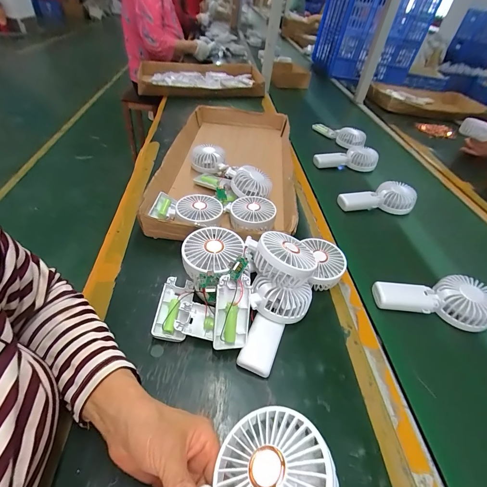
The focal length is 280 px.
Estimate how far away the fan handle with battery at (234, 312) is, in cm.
35.3
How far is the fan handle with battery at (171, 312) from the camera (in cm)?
38.9
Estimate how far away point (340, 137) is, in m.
0.905
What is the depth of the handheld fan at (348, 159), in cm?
78.5
